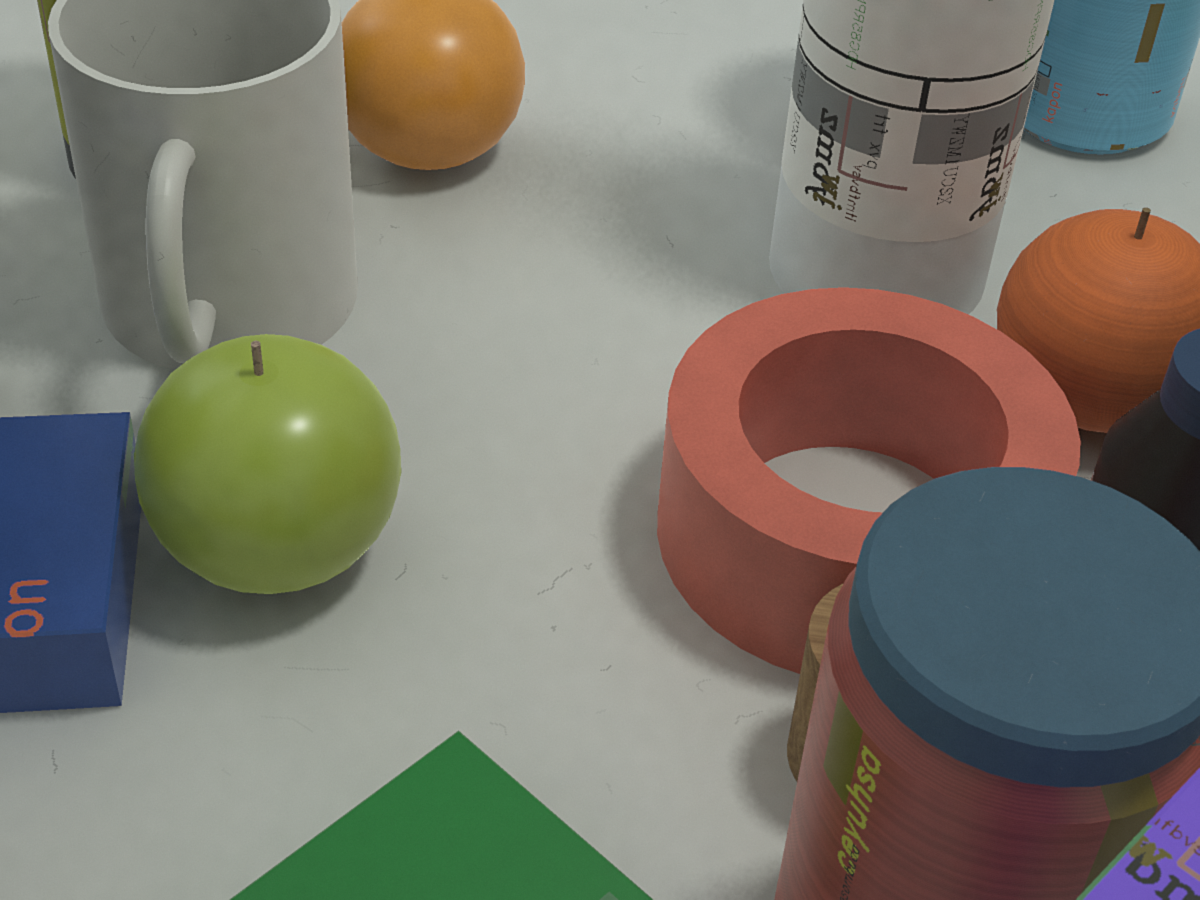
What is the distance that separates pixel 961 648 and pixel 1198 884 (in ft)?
0.363

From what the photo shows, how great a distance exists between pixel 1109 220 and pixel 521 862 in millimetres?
275

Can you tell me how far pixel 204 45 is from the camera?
23.51 inches

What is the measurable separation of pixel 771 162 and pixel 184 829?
1.140 feet

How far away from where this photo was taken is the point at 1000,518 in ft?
1.201

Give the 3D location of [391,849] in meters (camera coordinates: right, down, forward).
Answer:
(-0.049, 0.094, 0.428)

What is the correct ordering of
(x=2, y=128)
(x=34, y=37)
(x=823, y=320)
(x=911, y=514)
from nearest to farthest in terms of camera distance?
1. (x=911, y=514)
2. (x=823, y=320)
3. (x=2, y=128)
4. (x=34, y=37)

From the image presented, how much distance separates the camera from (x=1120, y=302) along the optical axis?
1.771 feet

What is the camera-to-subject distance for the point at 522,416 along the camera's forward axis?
57.9 centimetres

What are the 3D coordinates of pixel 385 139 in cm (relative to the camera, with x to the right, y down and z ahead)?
(-7.5, -10.9, 64.3)

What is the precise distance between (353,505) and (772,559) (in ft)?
0.369

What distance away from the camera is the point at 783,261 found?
24.55 inches

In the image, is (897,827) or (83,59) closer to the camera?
(897,827)

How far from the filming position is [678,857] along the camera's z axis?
46.2cm

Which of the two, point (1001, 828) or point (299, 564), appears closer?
point (1001, 828)

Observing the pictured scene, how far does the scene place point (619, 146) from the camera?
69.0cm

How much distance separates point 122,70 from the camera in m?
0.587

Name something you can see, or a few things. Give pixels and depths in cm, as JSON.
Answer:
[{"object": "jar", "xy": [998, 694], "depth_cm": 33.3}]
